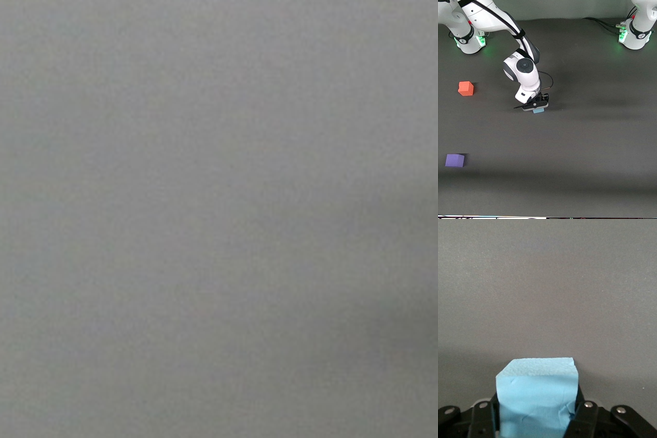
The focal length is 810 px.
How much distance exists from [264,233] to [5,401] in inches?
8.95

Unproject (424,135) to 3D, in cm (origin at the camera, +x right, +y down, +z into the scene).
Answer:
(13.5, -5.5, 51.5)

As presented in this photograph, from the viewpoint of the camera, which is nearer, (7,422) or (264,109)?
(264,109)

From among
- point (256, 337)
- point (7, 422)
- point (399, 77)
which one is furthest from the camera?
point (7, 422)

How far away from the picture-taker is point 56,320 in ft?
1.920

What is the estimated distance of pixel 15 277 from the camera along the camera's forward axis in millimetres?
581

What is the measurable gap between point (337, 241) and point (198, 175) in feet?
0.338

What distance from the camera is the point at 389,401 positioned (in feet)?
1.856

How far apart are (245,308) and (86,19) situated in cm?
21.6

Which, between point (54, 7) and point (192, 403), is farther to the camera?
point (192, 403)

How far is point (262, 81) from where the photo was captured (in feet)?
1.714

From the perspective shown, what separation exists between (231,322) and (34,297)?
0.450 feet

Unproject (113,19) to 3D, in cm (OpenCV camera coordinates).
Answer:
(-6.5, -12.6, 52.7)

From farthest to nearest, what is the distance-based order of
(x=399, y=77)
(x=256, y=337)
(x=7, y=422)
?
(x=7, y=422)
(x=256, y=337)
(x=399, y=77)

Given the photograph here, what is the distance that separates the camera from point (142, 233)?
56.0 cm

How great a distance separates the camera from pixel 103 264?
1.870 feet

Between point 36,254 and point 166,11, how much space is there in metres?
0.188

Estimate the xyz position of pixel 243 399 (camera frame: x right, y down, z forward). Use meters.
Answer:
(0.019, 0.130, 0.581)

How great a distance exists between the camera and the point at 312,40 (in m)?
0.511

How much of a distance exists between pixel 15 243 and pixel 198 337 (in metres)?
0.139

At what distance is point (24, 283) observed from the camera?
1.909 ft

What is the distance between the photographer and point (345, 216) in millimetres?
536

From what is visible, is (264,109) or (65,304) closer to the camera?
(264,109)
